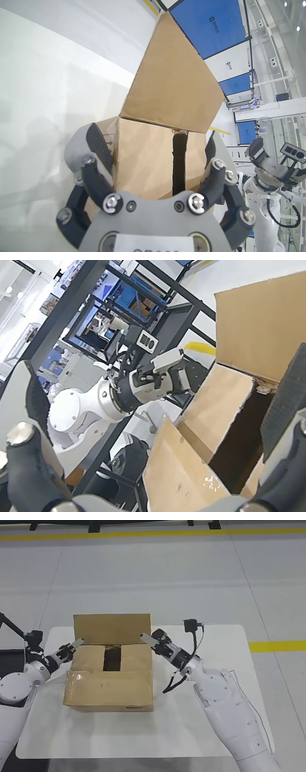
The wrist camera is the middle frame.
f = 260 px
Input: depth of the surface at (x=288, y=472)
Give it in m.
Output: 0.07 m
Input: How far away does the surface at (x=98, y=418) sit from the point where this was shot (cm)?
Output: 48 cm
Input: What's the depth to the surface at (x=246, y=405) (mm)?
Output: 340 mm
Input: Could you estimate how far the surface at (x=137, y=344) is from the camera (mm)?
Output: 464 mm
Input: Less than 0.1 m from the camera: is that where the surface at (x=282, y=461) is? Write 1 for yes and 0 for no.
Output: 1
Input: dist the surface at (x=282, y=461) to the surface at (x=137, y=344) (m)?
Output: 0.40 m
